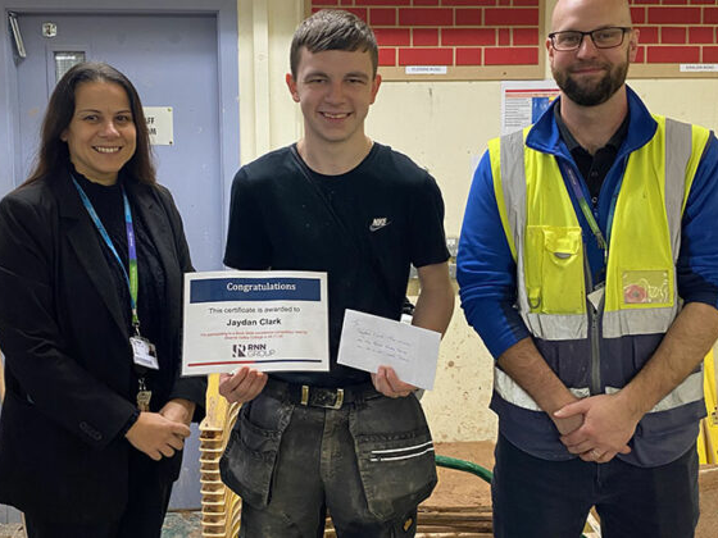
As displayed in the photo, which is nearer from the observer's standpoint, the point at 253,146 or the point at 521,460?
the point at 521,460

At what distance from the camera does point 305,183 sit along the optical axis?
1604mm

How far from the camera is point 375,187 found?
5.25 ft

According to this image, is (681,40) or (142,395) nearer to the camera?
(142,395)

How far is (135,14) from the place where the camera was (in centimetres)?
325

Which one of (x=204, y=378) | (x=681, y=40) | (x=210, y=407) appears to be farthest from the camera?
(x=681, y=40)

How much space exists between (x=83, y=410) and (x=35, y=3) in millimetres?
2313

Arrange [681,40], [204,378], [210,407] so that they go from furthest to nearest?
[681,40] > [210,407] > [204,378]

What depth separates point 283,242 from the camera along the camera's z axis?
1.61 m

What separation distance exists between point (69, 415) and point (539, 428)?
108cm

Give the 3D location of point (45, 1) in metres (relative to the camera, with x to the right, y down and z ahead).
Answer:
(-1.40, -1.19, 3.15)

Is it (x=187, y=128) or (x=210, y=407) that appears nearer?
(x=210, y=407)

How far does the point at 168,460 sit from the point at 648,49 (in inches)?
111

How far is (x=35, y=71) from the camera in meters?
3.28

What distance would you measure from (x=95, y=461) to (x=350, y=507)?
24.0 inches

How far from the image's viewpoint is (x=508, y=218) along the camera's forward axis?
165 cm

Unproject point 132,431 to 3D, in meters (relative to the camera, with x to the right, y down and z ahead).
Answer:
(-0.52, 0.38, 1.63)

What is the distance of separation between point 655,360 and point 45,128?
5.03ft

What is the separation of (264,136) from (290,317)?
187 cm

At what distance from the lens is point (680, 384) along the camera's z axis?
1630 millimetres

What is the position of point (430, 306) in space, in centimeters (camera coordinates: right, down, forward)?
(17, 9, 167)

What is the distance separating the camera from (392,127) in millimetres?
3299

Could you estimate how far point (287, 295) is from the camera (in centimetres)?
156
